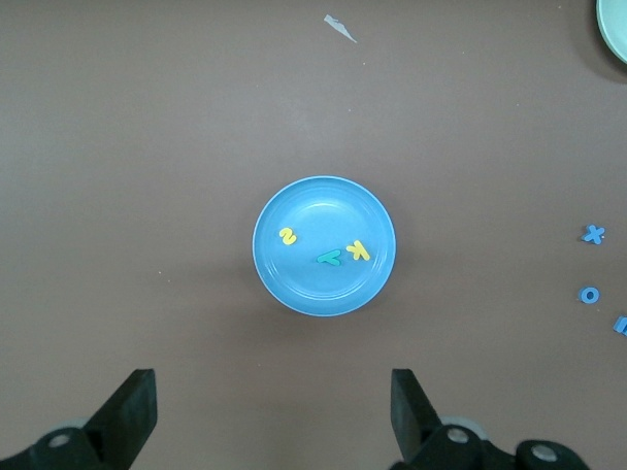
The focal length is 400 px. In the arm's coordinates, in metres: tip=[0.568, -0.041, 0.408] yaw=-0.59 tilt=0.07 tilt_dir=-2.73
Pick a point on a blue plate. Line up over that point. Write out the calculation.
Blue plate: at (323, 233)
Where the gripper would land: (304, 228)
Offset right in the image ≈ 0.027 m
Offset up in the image ≈ -0.007 m
Image right, in the arm's axes = (cos(yaw), sin(yaw)) = (cos(-0.59), sin(-0.59)) = (0.831, -0.556)
Image up, in the arm's axes = (-sin(yaw), cos(yaw)) = (0.556, 0.831)
Move = offset right × image right + offset up × image up = 0.027 × (0.831, -0.556) + (-0.007) × (0.556, 0.831) = (0.019, -0.021) m
Target = tip + move = (0.568, -0.041) + (0.019, -0.021) = (0.587, -0.062) m
Length of the move = √(0.019² + (-0.021)²) = 0.028 m
Lined up already (within 0.02 m)? 0.028 ≥ 0.02, so no
